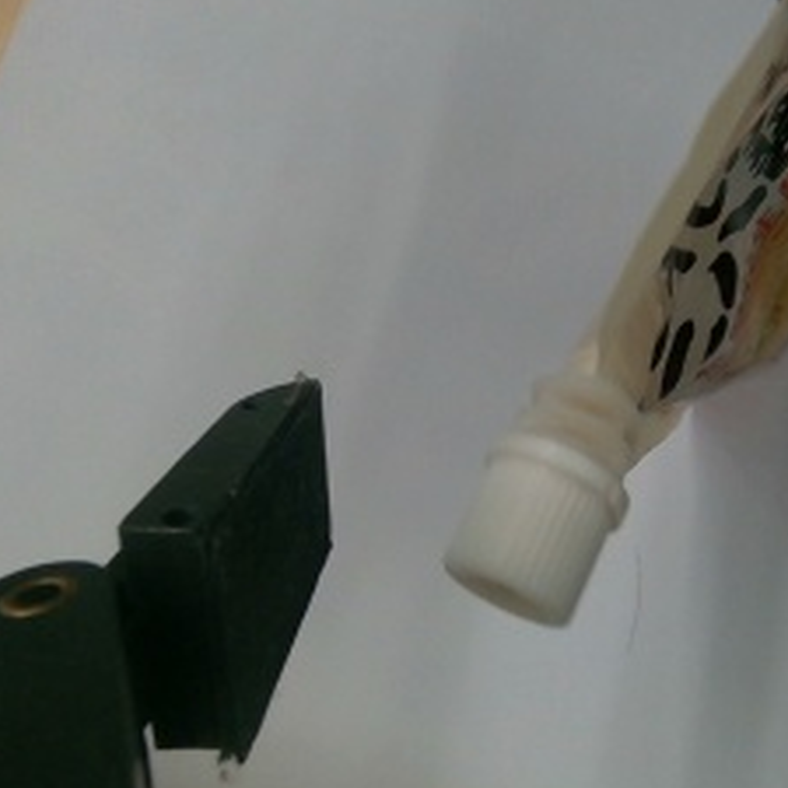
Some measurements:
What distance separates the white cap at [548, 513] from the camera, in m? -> 0.093
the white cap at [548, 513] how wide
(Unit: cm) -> 1.7
